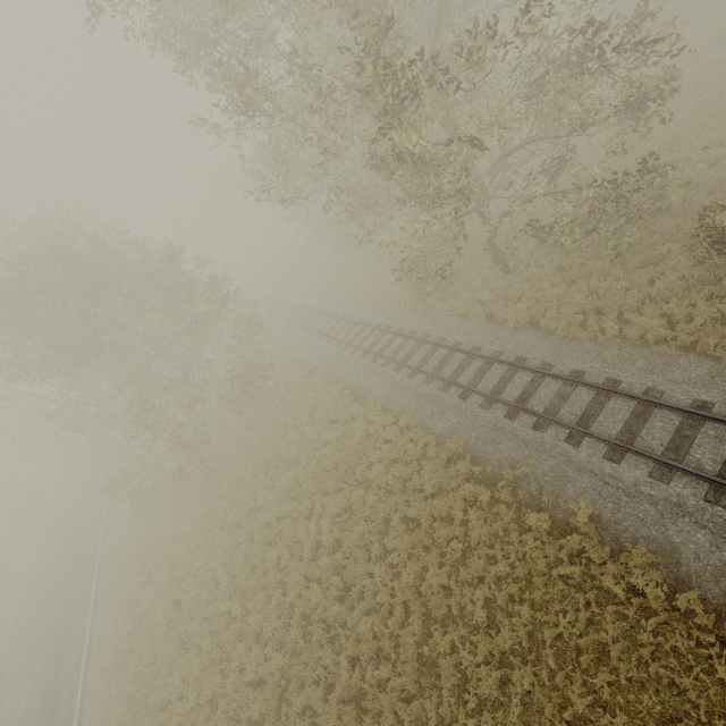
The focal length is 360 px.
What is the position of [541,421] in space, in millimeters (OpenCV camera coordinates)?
(5545, 1813, 11266)

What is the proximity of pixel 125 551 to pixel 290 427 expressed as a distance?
40.0ft

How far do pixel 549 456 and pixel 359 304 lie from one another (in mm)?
16636

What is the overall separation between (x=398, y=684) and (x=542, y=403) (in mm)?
8812

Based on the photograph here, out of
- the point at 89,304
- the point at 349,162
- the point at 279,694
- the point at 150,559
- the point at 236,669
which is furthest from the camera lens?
the point at 349,162

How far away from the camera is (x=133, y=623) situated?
16.6 meters

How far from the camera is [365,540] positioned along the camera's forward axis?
40.7 feet

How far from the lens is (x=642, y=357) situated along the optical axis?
11.0 meters

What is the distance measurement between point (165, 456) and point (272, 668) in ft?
41.5

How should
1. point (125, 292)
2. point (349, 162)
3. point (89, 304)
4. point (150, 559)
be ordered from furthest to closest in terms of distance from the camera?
point (349, 162) → point (150, 559) → point (125, 292) → point (89, 304)

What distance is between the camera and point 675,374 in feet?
33.2

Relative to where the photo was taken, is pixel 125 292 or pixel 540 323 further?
pixel 125 292

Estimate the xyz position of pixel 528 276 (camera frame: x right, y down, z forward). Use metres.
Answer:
(7.69, -4.05, 16.92)

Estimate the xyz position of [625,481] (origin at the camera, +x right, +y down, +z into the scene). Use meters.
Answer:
(6.54, 2.95, 9.05)

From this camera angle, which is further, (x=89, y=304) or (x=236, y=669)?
(x=89, y=304)

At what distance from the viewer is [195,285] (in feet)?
59.8

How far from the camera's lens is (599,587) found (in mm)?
8531

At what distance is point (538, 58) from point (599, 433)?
11.9m

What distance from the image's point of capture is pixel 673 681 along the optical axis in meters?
7.02

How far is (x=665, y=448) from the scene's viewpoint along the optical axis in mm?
8938

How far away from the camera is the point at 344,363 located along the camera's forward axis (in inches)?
815

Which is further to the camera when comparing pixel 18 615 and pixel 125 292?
pixel 18 615

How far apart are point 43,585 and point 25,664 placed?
5995mm
